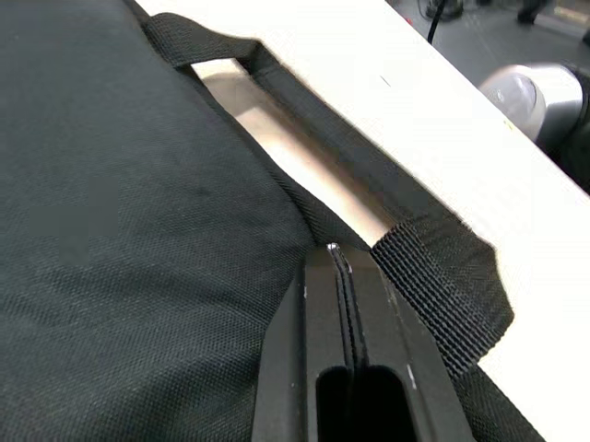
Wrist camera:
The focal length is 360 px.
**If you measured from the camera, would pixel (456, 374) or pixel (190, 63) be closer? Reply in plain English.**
Going with pixel (456, 374).

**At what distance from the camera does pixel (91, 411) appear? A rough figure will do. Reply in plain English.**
64 millimetres or so.

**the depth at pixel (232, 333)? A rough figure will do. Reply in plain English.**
80 millimetres from the camera.

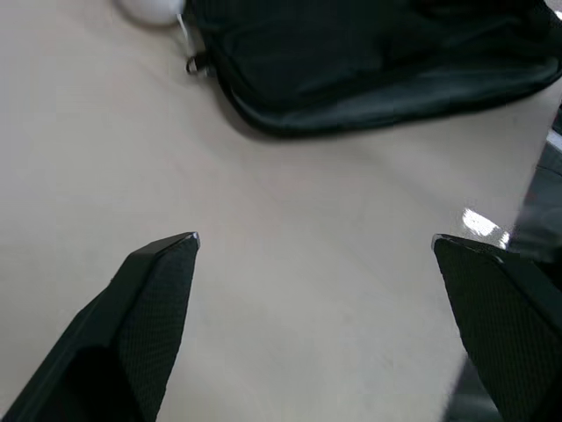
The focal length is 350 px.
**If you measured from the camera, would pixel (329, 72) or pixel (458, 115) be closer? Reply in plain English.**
Going with pixel (329, 72).

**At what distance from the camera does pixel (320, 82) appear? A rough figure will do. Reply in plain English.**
272 millimetres or so.

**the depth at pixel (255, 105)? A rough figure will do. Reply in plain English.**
257 millimetres from the camera.

